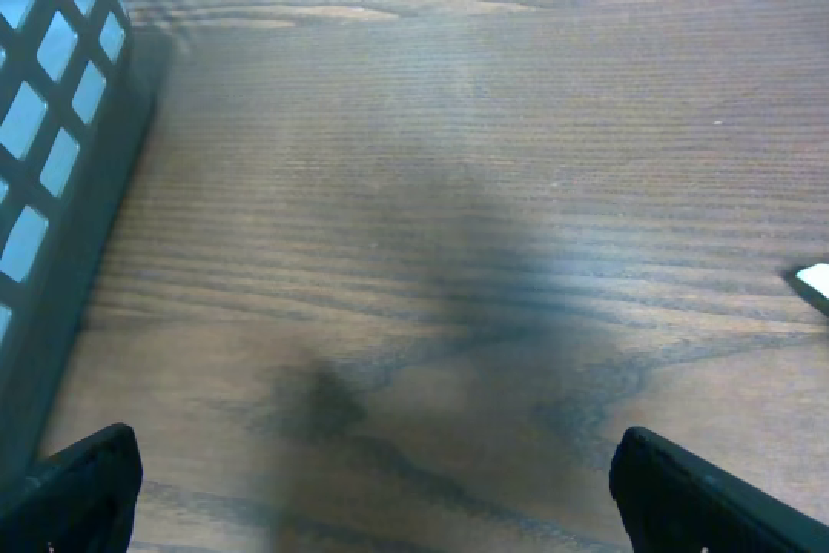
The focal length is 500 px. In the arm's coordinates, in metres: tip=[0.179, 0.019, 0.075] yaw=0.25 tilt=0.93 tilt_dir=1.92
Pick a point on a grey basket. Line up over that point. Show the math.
Grey basket: at (16, 99)
Going straight down, the gripper lands at: (400, 486)
Gap right in the image: about -0.119 m
Gap up in the image: about 0.113 m
Image right, in the arm's axes = (cos(yaw), sin(yaw)) = (cos(0.25), sin(0.25)) = (0.969, 0.247)
Image up, in the arm's axes = (-sin(yaw), cos(yaw)) = (-0.247, 0.969)
Move = gap right * image right + gap up * image up = -0.119 * (0.969, 0.247) + 0.113 * (-0.247, 0.969) = (-0.143, 0.080) m
New position = tip + move = (0.179, 0.019) + (-0.143, 0.080) = (0.036, 0.099) m
Distance to move = sqrt((-0.143)^2 + 0.080^2) = 0.164 m
Already lined up (within 0.02 m)? 0.164 >= 0.02, so no
